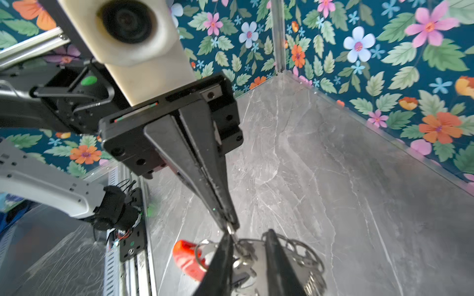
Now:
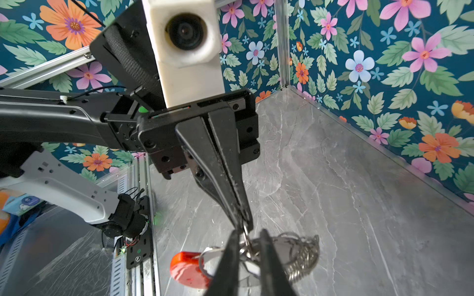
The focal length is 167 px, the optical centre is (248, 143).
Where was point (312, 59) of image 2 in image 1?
[308, 40]
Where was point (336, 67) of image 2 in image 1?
[334, 47]
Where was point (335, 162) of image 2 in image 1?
[332, 147]
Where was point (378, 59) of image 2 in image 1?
[379, 35]
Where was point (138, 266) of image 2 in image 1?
[132, 258]
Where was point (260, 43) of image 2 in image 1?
[253, 24]
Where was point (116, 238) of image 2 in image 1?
[109, 231]
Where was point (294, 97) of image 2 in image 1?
[290, 82]
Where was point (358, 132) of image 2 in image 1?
[356, 116]
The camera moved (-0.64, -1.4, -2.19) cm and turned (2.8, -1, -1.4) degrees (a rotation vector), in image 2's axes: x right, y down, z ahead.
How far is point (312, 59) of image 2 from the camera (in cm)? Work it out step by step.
In image 1: (308, 40)
Lens distortion: small, but non-square pixels can throw off triangulation
Estimated depth ≈ 64.2 cm
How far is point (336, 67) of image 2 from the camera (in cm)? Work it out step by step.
In image 1: (334, 47)
Lens distortion: small, but non-square pixels can throw off triangulation
Estimated depth ≈ 56.1 cm
